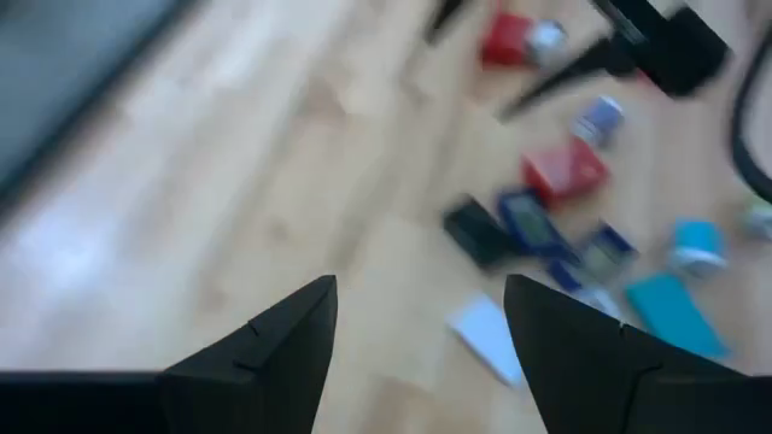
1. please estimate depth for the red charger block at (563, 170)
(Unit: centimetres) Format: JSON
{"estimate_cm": 33.0}
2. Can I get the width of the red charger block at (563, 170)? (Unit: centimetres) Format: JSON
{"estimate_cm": 4.5}
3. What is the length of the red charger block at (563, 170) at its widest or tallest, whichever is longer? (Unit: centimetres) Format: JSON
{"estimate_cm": 6.3}
